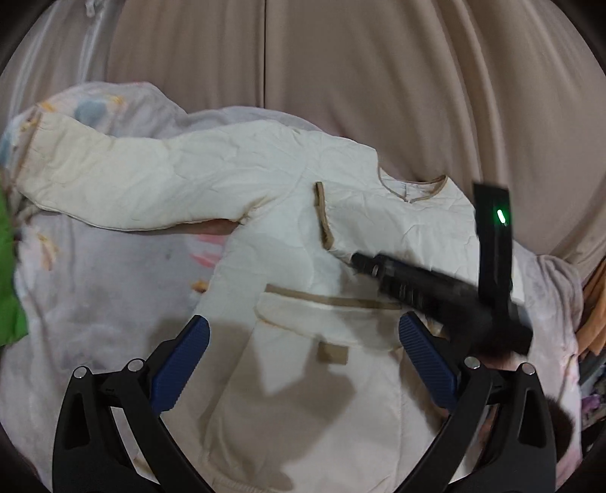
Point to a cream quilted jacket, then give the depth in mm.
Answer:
(288, 227), 286 mm

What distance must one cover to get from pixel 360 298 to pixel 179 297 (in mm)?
196

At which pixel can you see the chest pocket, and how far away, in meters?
(325, 322), 0.221 meters

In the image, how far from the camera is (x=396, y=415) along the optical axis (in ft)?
0.514

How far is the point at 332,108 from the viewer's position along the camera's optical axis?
395 mm

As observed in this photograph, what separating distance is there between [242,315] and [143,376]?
0.475ft

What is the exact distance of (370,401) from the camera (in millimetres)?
165

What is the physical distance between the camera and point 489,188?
0.121 meters

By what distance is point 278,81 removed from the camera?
369mm

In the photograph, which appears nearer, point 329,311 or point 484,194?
point 484,194

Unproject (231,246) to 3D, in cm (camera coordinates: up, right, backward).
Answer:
(0.1, -8.2, -25.9)

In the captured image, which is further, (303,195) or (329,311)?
(303,195)

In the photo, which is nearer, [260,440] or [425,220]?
[260,440]

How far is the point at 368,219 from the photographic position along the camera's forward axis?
345 millimetres

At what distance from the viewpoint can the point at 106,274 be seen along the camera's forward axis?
196mm

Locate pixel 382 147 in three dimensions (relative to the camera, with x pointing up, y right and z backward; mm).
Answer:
(204, 162, -430)

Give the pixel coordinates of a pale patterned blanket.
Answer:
[98, 288]

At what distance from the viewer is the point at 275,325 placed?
0.204 meters

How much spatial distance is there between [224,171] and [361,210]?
212 mm

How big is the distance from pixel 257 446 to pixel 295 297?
14.9 centimetres
